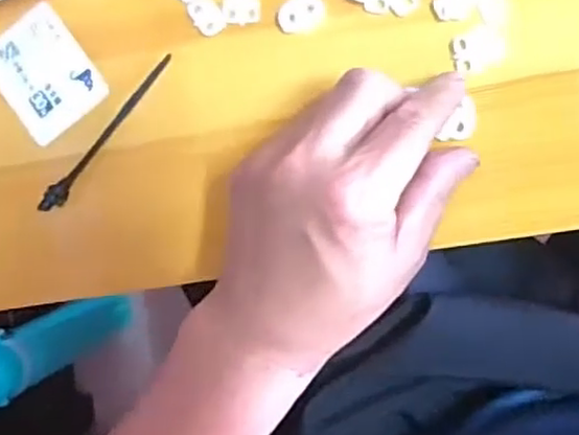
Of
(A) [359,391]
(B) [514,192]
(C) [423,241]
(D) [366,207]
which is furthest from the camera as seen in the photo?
(A) [359,391]

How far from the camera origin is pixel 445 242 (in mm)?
337

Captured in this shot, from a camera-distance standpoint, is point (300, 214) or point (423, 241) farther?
point (423, 241)

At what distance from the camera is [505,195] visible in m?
0.329

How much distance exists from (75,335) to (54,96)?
19.70 inches

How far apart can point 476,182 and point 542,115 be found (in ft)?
0.155

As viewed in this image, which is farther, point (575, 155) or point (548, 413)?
point (548, 413)

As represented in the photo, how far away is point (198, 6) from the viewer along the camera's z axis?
1.128ft

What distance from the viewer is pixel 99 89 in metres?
0.371

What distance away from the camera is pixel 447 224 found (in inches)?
13.23

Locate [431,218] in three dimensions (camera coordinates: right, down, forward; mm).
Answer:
(63, 0, 298)

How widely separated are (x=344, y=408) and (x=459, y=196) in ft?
0.460

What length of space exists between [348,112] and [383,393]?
0.186 meters

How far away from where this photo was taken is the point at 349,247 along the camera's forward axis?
268mm

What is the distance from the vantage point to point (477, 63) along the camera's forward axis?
30.9 cm

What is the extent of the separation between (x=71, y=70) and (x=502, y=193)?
23.1cm

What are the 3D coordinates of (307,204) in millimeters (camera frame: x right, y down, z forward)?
(8, -5, 267)

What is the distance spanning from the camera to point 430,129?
281 millimetres

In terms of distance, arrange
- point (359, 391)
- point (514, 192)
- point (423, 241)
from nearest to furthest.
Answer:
point (423, 241) < point (514, 192) < point (359, 391)

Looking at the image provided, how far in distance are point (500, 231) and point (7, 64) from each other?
0.271 m

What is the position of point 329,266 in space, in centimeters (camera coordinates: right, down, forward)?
(1.7, 1.9, 27.3)

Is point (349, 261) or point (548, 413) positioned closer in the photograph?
point (349, 261)

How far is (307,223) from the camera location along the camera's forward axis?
0.877 ft
